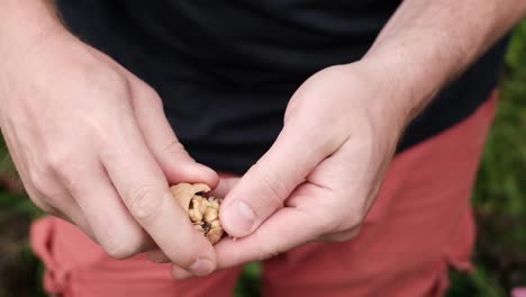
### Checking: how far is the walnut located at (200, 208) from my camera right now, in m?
0.631 metres.

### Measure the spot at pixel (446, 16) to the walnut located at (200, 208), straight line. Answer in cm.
19.5 centimetres.

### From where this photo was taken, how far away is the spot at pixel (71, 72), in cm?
62.4 centimetres.

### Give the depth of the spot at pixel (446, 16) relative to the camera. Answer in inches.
27.6 inches.

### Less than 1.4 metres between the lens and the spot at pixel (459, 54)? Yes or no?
Yes.

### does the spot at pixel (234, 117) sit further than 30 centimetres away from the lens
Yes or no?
Yes.

